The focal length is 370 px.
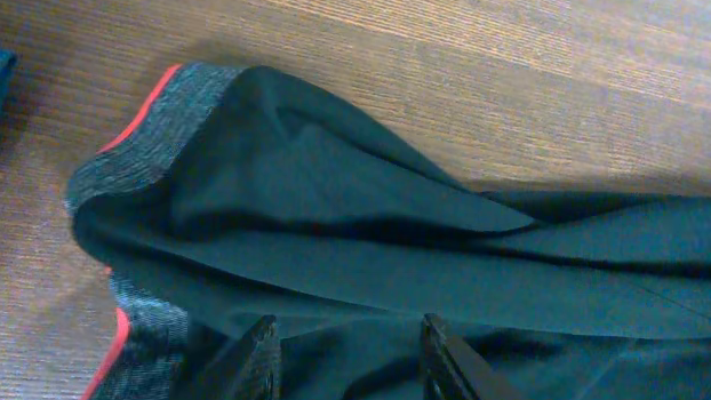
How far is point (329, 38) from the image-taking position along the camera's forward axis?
234 millimetres

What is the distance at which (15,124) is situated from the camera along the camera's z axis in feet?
0.618

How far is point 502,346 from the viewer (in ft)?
0.756

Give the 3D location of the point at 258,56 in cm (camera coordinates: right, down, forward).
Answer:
(-5.8, -8.6, 22.2)

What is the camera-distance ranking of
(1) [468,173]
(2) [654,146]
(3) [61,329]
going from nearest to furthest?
(3) [61,329] → (1) [468,173] → (2) [654,146]

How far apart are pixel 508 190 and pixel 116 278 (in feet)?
0.764

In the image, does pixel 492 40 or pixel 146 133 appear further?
pixel 492 40

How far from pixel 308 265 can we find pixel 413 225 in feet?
0.219

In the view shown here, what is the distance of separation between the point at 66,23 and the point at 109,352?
0.177 metres

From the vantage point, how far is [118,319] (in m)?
0.182

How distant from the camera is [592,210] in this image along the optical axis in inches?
10.17

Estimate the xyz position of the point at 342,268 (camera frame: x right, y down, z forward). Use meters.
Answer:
(-0.007, 0.036, 0.199)

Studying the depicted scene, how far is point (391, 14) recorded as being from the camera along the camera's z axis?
0.246 meters

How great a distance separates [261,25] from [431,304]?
0.634ft

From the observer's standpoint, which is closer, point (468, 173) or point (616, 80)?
point (468, 173)

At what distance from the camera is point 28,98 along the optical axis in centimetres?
19.1

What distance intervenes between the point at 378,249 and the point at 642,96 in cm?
24.8

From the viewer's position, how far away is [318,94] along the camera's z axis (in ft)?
0.696

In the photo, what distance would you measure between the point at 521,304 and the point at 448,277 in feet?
0.167

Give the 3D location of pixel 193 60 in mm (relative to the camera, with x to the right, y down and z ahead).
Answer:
(-93, -81, 213)

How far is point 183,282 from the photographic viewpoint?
7.11 inches

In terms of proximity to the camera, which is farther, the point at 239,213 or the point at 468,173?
the point at 468,173

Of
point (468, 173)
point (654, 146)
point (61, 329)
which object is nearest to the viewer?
point (61, 329)
